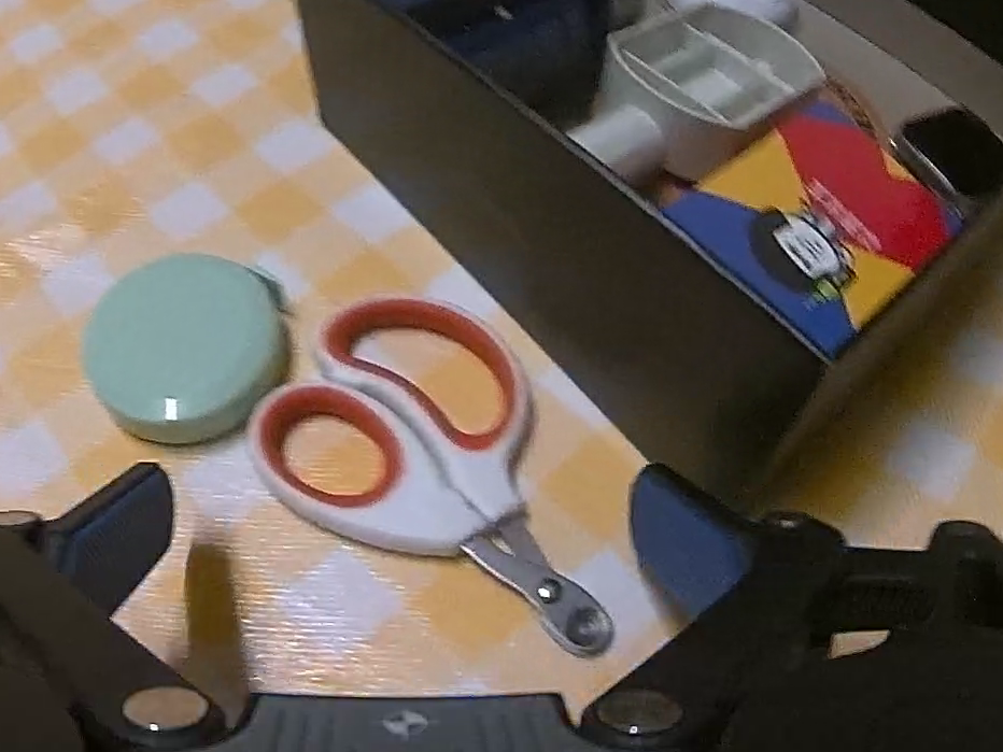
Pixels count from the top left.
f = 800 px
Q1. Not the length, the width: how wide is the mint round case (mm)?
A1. approximately 51 millimetres

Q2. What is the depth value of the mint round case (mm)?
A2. approximately 181 millimetres

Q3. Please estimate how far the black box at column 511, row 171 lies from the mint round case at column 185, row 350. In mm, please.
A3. approximately 84 millimetres

